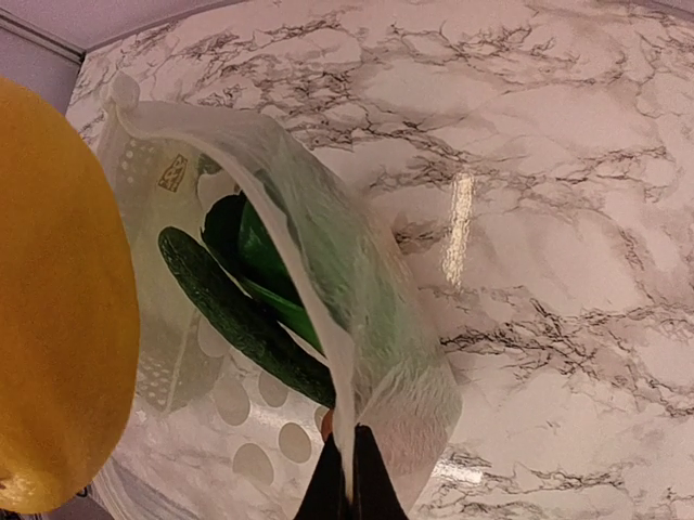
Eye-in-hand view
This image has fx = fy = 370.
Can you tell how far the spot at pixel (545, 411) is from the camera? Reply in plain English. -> Measured from the camera, the spot at pixel (545, 411) is 27.4 centimeters away.
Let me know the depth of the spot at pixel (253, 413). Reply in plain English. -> Looking through the camera, the spot at pixel (253, 413) is about 36.8 centimeters away.
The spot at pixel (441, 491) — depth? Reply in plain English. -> The z-distance from the camera to the spot at pixel (441, 491) is 29.8 centimeters.
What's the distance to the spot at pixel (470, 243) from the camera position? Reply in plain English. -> From the lens, the spot at pixel (470, 243) is about 30.9 centimeters away.
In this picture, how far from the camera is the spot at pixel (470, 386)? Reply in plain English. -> Relative to the camera, the spot at pixel (470, 386) sits at a depth of 29.9 centimeters.
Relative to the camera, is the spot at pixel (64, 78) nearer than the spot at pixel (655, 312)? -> no
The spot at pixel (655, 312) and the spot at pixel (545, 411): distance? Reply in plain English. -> As the crow flies, the spot at pixel (655, 312) to the spot at pixel (545, 411) is 13.3 centimeters.
